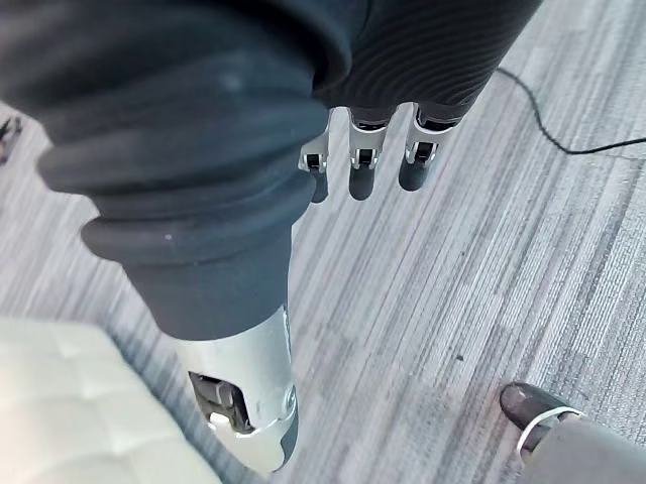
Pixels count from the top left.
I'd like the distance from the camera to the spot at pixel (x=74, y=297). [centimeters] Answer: 136.2
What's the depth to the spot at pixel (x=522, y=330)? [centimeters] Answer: 51.9
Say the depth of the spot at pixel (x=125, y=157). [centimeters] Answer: 4.4
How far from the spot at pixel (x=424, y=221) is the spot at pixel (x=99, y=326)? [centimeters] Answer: 124.9
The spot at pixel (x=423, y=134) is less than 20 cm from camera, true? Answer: yes
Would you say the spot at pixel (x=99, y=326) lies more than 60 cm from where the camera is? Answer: yes
